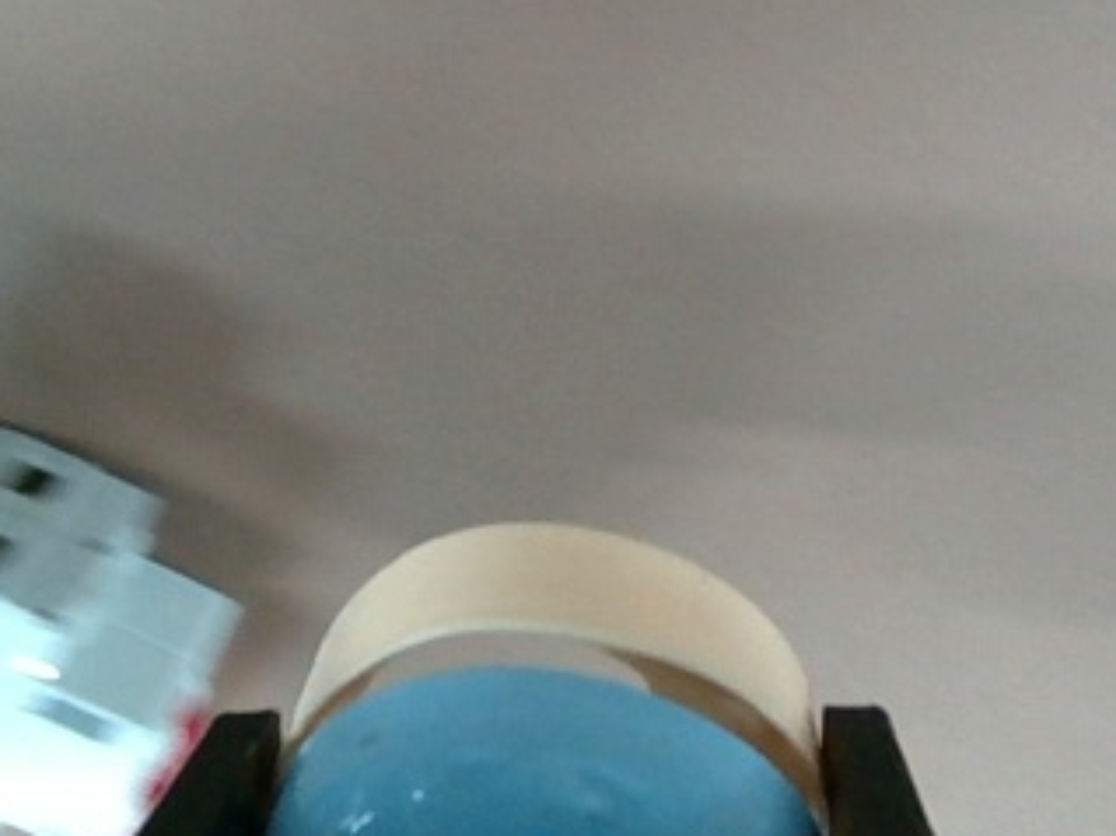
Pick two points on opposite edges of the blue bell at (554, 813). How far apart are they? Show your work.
Real size ≈ 5.2 cm
Endpoints: (274, 813), (827, 813)
Apparent size = 827 - 274 = 553 px
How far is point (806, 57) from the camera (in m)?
0.194
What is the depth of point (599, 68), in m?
0.200
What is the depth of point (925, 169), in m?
0.201
